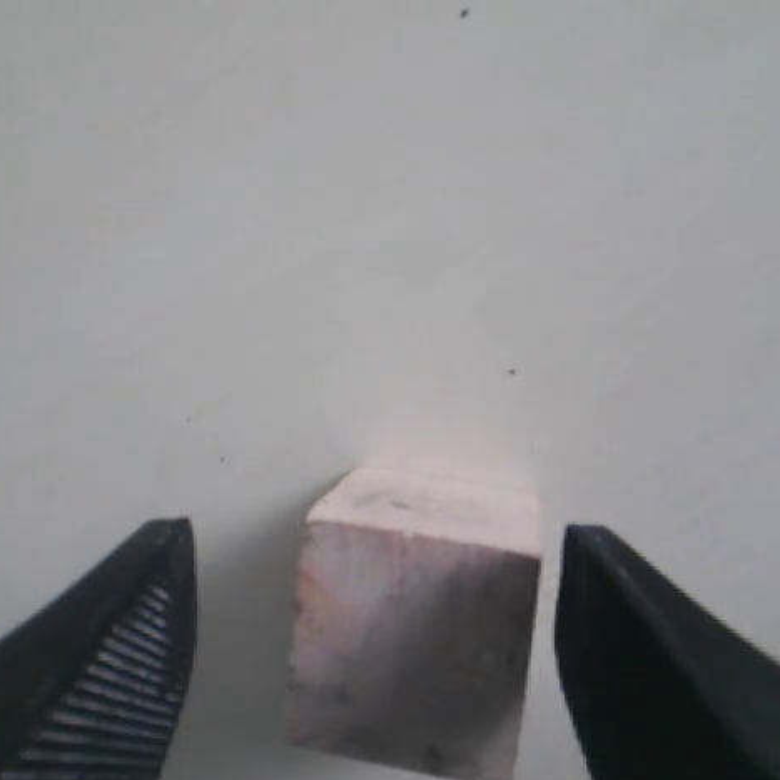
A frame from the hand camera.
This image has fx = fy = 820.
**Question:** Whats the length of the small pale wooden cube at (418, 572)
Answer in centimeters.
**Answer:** about 5.1 cm

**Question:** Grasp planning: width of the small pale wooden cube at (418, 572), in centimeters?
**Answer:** about 3.5 cm

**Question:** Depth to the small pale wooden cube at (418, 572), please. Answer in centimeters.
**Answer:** about 12.3 cm

